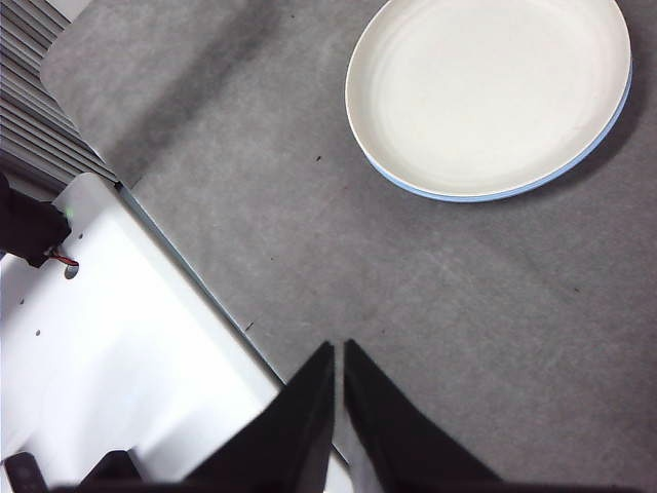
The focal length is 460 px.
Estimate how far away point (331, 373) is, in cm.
10.7
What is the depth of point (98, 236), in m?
0.48
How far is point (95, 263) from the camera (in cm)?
46.6
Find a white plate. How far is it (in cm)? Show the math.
Location: (479, 98)
Edge pixels: (346, 100), (624, 100)
Apparent size = 624 - 346 = 278 px
Real size: about 19.9 cm
Distance from the camera = focal length * real size / apparent size = 460 * 19.9 / 278 = 32.9 cm
